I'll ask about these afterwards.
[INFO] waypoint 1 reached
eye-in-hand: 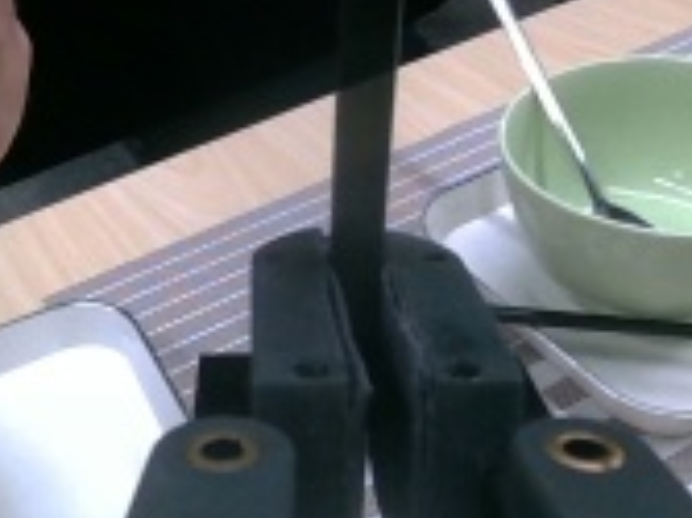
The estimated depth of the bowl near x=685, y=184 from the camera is 38.3cm.
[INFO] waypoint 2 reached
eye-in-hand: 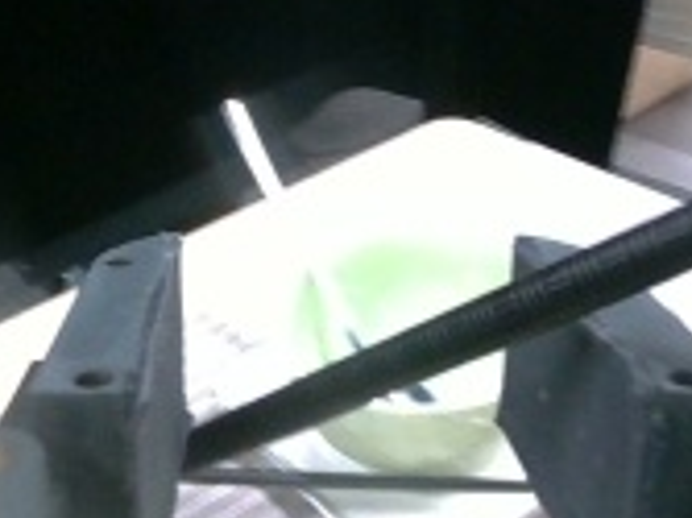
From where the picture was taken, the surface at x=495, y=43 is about 151.5cm away.
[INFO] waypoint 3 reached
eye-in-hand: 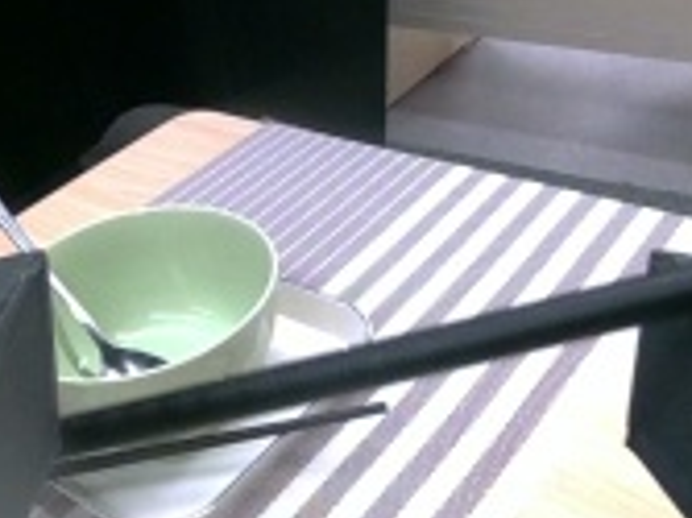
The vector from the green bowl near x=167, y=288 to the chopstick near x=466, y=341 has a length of 35.2cm.
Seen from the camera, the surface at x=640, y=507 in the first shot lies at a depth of 6.7cm.
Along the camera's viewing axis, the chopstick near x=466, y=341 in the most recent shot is 8.7cm out.
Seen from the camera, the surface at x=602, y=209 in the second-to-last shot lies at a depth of 54.7cm.
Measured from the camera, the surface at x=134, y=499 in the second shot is 7.3cm away.
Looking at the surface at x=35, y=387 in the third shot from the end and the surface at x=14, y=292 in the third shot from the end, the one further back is the surface at x=14, y=292 in the third shot from the end.
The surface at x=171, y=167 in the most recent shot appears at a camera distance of 59.8cm.
